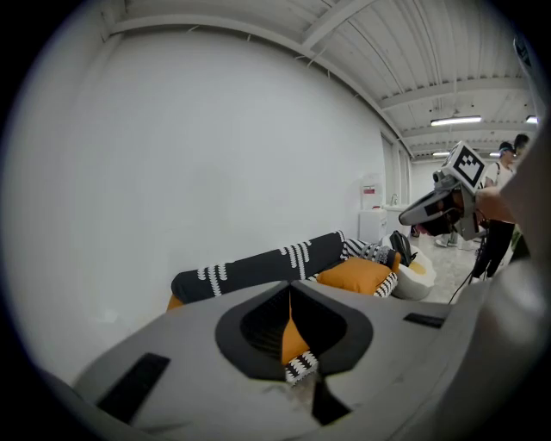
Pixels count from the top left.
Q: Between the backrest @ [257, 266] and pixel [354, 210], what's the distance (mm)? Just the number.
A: 1318
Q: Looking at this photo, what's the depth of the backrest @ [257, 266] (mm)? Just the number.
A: 844
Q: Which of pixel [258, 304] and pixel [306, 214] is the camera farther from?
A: pixel [306, 214]
